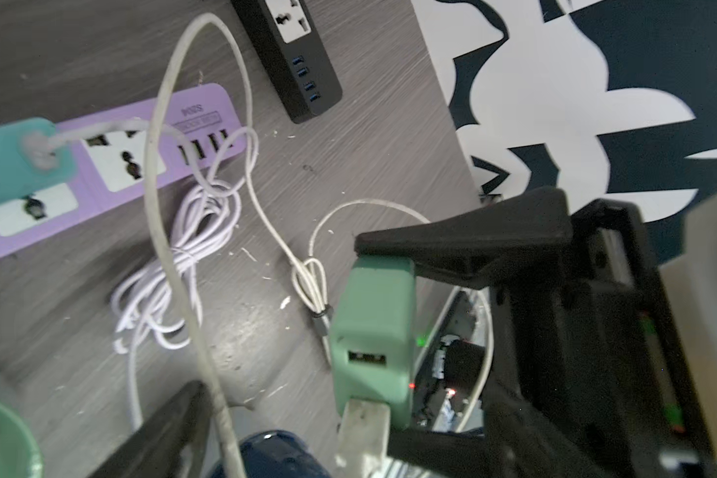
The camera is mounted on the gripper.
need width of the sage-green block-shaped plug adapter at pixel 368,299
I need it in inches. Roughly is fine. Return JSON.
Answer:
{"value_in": 1}
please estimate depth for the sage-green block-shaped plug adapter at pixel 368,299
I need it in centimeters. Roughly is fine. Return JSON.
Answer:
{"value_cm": 10}
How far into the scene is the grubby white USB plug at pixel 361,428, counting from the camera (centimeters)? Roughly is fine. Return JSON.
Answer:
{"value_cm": 9}
